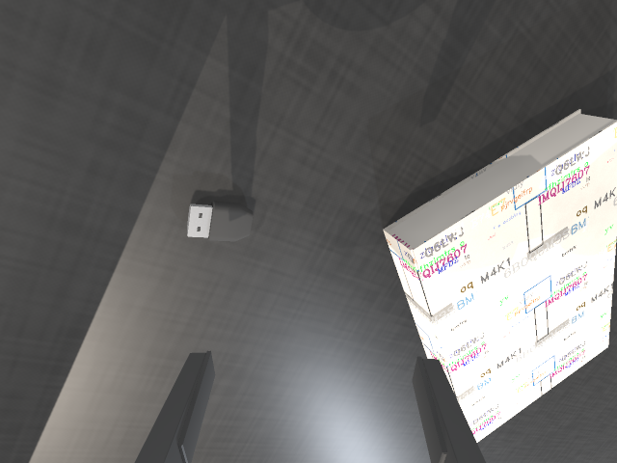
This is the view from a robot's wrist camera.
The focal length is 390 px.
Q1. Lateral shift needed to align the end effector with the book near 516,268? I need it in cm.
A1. Something like 11.8 centimetres right.

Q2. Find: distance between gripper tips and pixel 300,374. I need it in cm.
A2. Pixel 300,374 is 10.8 centimetres away.

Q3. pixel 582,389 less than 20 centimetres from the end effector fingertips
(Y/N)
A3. N

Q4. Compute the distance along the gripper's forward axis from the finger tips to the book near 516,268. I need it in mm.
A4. Roughly 96 millimetres.

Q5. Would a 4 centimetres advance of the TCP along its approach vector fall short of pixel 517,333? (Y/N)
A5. Y

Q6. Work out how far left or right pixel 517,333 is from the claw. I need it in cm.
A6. I'd say 13.4 centimetres right.

